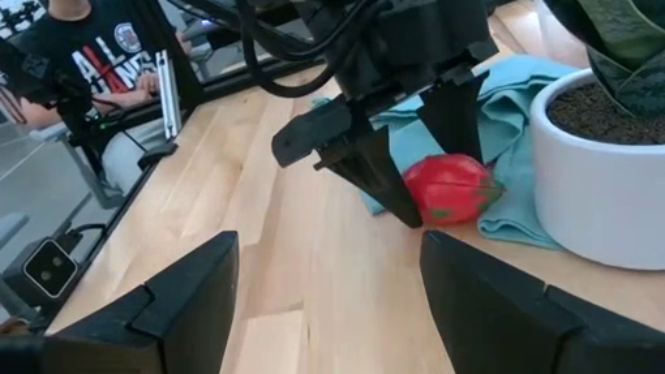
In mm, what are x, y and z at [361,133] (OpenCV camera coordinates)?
(17, -33, 263)

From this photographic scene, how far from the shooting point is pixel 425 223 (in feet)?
1.037

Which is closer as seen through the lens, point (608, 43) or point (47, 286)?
point (608, 43)

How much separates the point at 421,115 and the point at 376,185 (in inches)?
3.54

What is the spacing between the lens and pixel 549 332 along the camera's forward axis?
0.217 feet

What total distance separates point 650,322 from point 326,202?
230 millimetres

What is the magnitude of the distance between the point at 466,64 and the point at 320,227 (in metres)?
0.166

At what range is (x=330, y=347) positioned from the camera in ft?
0.840

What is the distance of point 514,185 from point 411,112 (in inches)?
5.83

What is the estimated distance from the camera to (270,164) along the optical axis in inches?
18.57

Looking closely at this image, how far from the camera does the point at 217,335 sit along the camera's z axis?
0.269 feet

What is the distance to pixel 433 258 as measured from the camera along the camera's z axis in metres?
0.103

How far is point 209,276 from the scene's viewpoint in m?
0.075

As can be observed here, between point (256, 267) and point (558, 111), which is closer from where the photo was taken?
point (558, 111)

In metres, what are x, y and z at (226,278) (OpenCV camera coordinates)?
(-0.022, 0.019, 0.087)

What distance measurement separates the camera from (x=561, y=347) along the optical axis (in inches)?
2.53

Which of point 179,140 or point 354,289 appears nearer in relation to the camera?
point 354,289

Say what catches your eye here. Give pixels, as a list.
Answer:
- person (78, 28)
